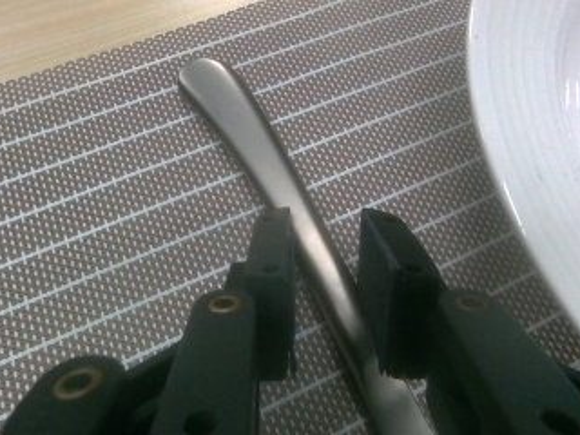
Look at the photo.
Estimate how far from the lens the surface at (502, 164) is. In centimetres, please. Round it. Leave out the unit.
9
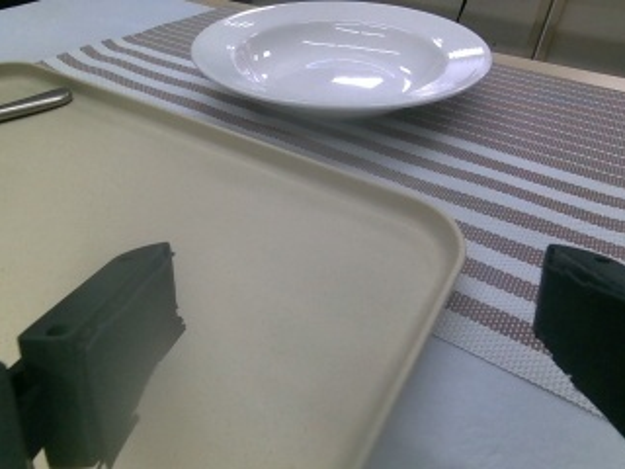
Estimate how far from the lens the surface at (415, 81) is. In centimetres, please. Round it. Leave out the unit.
31
